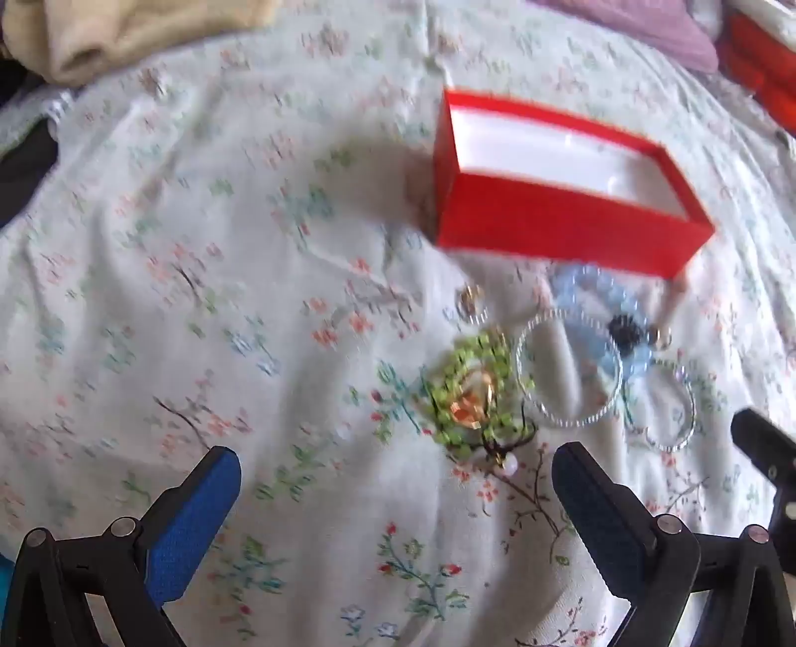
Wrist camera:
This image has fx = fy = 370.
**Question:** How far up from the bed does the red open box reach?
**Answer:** 5.1 cm

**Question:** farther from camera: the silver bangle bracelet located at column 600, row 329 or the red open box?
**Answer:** the silver bangle bracelet

